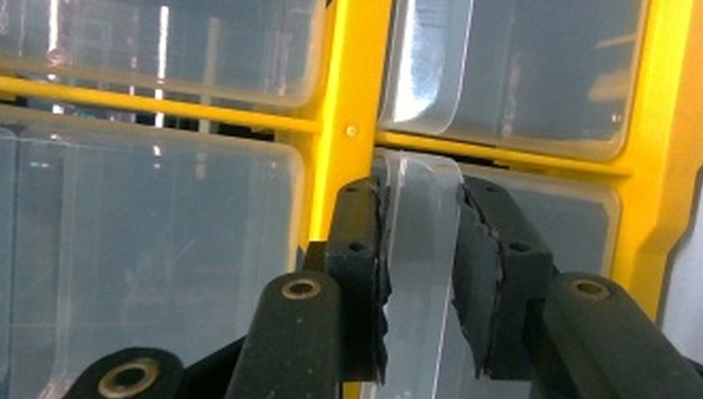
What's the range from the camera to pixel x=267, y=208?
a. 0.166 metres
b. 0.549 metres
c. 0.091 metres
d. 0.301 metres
c
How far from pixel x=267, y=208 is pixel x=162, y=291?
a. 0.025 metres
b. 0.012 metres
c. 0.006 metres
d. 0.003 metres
a
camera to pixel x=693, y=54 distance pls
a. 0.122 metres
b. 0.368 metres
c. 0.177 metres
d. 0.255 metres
a
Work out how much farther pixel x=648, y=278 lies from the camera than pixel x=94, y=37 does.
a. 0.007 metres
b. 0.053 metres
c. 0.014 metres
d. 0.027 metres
b
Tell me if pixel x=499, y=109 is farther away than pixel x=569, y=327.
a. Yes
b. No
a
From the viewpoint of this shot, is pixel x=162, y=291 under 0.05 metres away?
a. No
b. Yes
a
